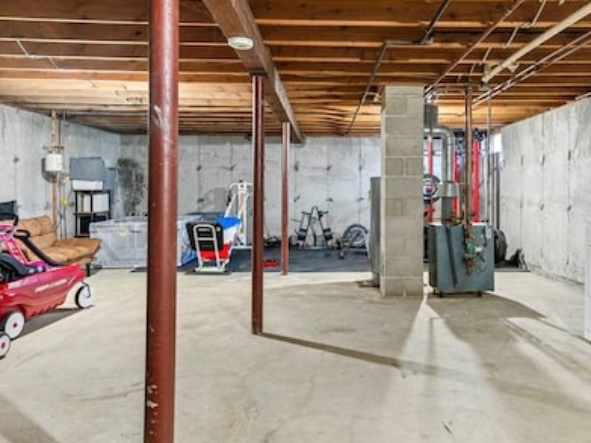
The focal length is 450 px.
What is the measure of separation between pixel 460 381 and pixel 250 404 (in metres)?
1.26

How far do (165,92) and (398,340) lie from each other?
2.66 meters

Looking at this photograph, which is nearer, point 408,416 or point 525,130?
point 408,416

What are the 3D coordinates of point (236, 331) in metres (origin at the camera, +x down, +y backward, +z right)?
(0.91, -3.86, -0.47)

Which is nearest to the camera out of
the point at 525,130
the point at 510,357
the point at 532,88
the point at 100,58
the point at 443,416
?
the point at 443,416

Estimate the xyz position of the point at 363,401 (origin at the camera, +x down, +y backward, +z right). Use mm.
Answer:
(986, -2511, 385)

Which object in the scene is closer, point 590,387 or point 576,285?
point 590,387

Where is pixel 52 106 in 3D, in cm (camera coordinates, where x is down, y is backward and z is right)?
(-169, -675, -350)

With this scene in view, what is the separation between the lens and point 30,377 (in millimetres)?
3047

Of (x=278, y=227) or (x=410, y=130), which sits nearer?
(x=410, y=130)

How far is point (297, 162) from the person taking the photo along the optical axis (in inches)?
388

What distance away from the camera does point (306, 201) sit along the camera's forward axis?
9919mm

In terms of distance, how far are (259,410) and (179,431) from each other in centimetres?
41

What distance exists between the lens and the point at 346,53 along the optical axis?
13.1ft

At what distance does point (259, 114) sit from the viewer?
374 centimetres

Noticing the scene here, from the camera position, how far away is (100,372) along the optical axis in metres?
3.09

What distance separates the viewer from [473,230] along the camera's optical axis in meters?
4.83

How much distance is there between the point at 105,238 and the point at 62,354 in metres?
3.99

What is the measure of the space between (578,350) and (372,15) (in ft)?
9.39

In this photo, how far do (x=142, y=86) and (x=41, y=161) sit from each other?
2.92 metres

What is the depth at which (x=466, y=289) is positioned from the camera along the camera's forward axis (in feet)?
15.9

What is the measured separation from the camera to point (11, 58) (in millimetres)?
4413

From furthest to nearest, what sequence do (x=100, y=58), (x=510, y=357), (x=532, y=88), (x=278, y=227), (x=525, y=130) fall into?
(x=278, y=227) → (x=525, y=130) → (x=532, y=88) → (x=100, y=58) → (x=510, y=357)
